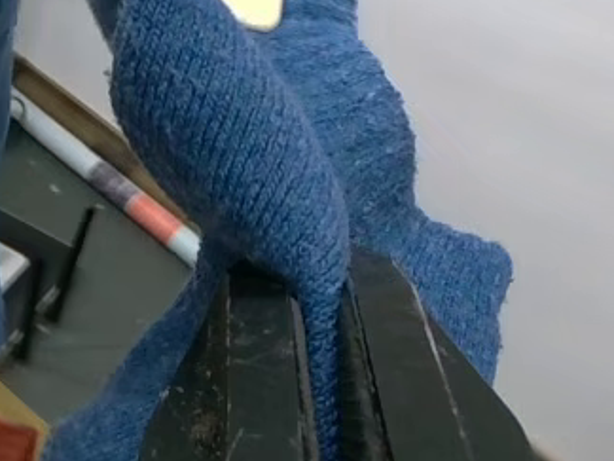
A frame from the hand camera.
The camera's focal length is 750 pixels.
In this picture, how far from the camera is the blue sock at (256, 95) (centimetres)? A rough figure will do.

about 8 cm

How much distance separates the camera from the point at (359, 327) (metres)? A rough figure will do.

about 0.08 m

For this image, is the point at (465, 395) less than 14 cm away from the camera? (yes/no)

yes

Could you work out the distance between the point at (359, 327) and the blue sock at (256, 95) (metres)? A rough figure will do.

about 0.03 m

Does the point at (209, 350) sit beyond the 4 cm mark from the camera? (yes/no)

yes

